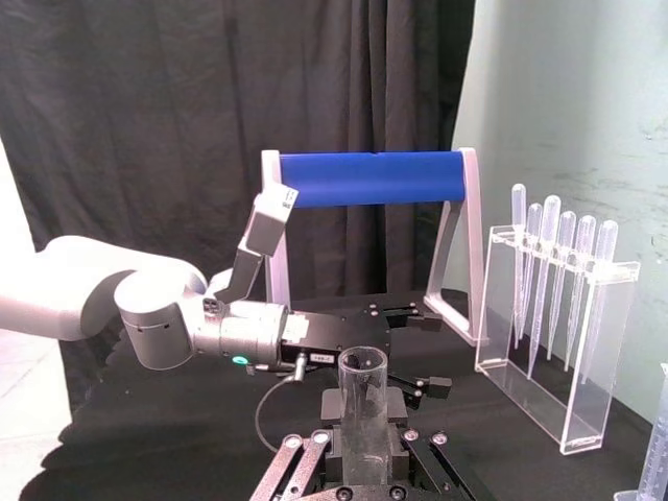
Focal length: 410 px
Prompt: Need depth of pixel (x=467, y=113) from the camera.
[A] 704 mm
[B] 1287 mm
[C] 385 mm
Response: B

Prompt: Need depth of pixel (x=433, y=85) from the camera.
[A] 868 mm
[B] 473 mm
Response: A

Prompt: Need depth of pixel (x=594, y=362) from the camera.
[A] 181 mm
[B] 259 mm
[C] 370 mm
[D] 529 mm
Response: C

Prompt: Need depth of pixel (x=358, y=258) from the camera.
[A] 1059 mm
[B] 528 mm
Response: A

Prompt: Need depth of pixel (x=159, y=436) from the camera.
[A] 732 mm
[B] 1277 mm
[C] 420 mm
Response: C

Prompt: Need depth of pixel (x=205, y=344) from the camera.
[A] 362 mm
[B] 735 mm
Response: A

